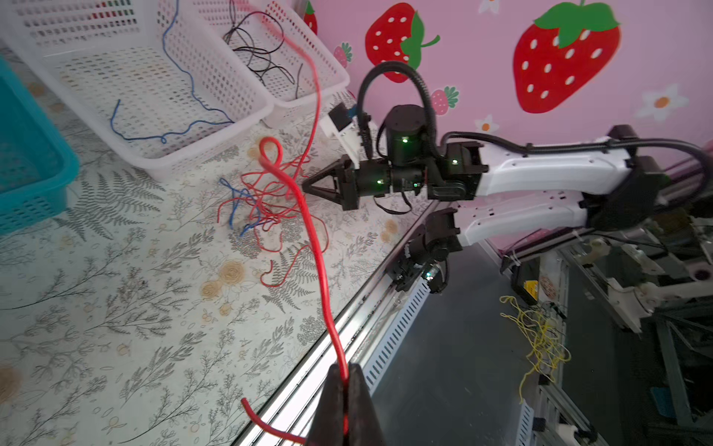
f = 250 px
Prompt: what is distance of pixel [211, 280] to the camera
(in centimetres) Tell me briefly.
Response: From the viewpoint of this photo, pixel [211, 280] is 40.6 centimetres away.

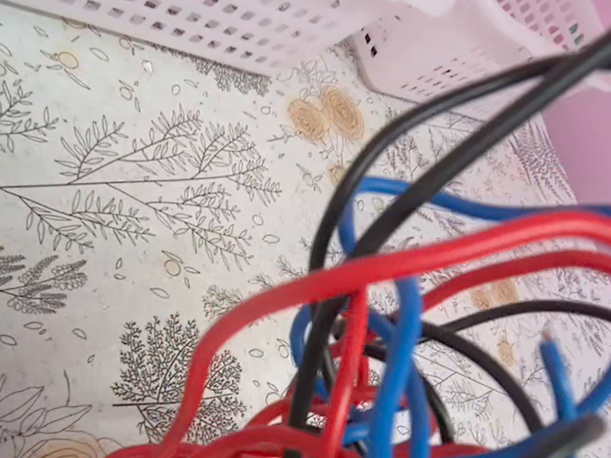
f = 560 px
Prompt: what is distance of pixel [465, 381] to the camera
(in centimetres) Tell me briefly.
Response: From the viewpoint of this photo, pixel [465, 381] is 35.3 centimetres away.

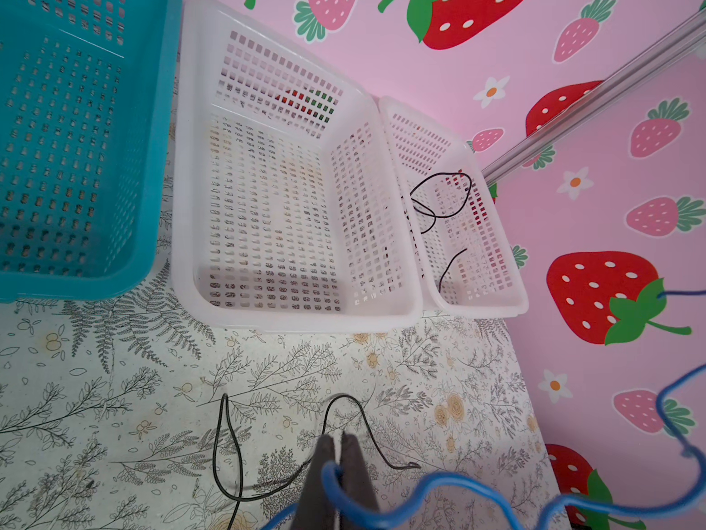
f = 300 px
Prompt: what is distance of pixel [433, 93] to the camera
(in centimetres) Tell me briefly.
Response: From the viewpoint of this photo, pixel [433, 93] is 58.3 centimetres away.

